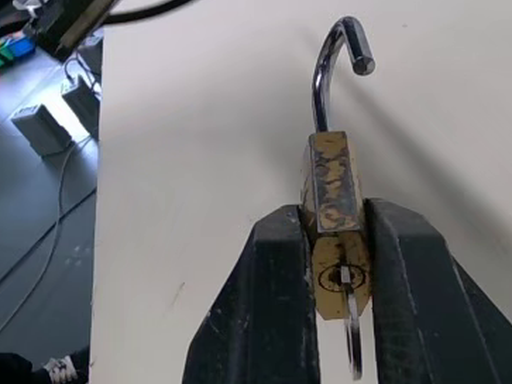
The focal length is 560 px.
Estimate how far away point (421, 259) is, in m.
0.075
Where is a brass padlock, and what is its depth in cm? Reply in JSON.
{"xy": [332, 191], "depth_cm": 9.5}
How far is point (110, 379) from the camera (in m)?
0.226
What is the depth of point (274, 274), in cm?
7.4
